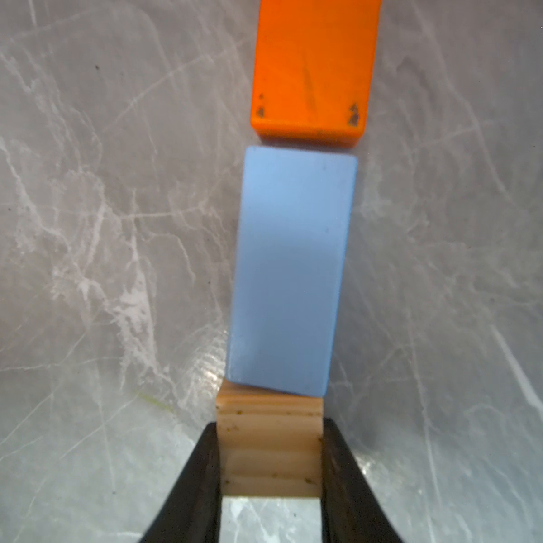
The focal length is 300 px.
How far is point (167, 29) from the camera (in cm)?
9.0
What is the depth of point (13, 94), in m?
0.10
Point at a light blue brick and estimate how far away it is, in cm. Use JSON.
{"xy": [292, 273], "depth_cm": 7.9}
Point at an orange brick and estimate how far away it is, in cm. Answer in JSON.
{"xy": [313, 66], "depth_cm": 7.3}
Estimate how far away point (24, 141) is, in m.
0.10
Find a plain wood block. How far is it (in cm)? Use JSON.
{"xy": [269, 451], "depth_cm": 8.5}
